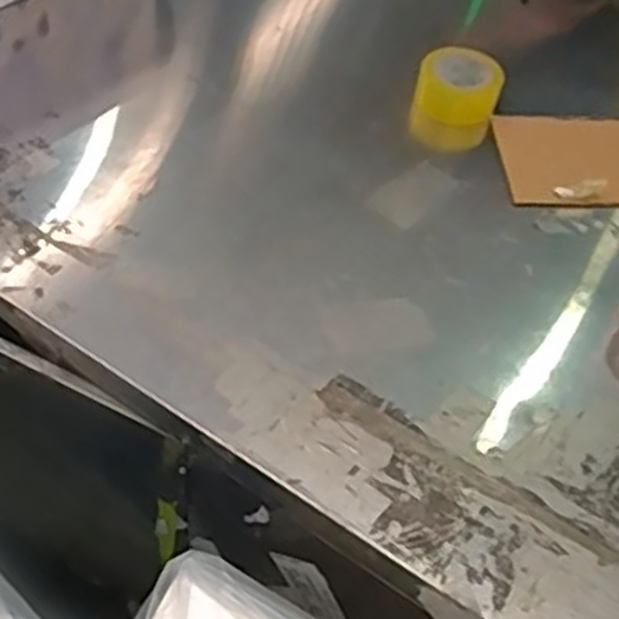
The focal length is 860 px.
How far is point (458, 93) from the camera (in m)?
1.218
